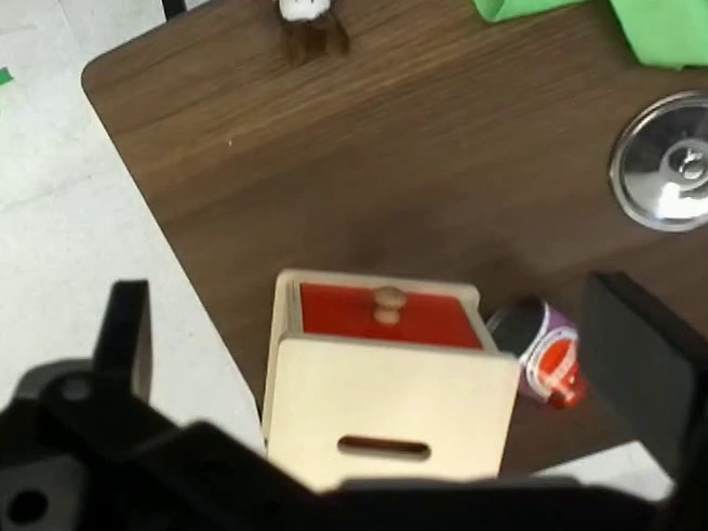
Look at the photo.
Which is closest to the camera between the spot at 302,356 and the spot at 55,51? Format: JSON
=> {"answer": "spot at 302,356"}
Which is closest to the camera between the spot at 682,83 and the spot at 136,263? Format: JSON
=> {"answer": "spot at 682,83"}
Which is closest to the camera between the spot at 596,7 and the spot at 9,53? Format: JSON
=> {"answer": "spot at 596,7"}
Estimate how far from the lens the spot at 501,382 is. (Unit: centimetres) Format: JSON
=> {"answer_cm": 50.8}
